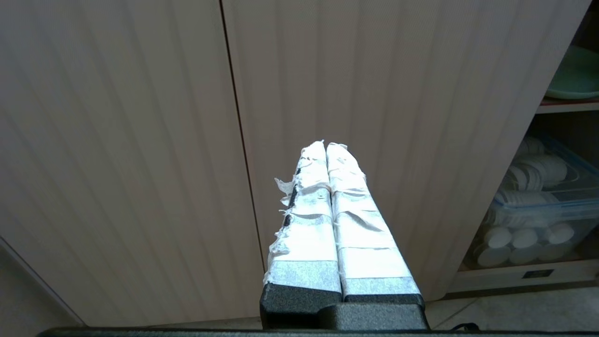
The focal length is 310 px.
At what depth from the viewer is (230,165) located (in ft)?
1.443

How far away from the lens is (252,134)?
41.1cm

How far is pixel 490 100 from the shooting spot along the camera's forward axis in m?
0.412

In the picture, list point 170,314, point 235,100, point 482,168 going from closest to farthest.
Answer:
point 235,100 < point 482,168 < point 170,314

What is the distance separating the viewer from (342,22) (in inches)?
13.21

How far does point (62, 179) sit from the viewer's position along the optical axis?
0.434m

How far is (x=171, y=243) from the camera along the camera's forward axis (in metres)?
0.535

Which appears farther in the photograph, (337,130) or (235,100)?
(337,130)

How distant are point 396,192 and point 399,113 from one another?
0.149 m

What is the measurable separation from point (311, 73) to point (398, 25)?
11.2cm

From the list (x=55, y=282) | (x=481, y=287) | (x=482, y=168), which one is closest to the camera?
(x=482, y=168)

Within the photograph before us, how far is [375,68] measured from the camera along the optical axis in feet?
1.214

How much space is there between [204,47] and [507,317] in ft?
3.016

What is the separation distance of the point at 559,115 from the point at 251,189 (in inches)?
35.38

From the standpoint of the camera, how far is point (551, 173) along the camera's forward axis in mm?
777

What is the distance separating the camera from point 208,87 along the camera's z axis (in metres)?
0.365

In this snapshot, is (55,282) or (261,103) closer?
(261,103)

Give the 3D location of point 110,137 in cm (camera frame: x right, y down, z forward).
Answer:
(-24.8, -4.6, 39.7)

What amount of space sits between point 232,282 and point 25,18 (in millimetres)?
518

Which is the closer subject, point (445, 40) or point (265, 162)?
point (445, 40)

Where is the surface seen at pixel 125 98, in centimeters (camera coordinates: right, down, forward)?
(-21.1, -8.9, 36.6)

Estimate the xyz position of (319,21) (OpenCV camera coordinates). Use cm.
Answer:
(2.2, -16.6, 33.3)

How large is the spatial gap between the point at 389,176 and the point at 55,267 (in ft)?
2.036
